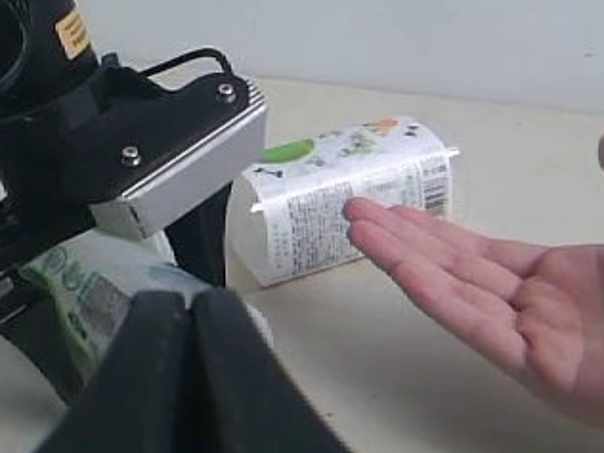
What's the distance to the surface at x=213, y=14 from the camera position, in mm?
~777 millimetres

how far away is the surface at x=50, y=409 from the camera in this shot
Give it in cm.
~45.0 centimetres

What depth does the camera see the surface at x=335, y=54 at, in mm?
~756 millimetres

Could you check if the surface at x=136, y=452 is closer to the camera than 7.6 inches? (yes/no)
yes

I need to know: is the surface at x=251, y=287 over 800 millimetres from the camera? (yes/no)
no

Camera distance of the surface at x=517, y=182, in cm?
~62.2 centimetres

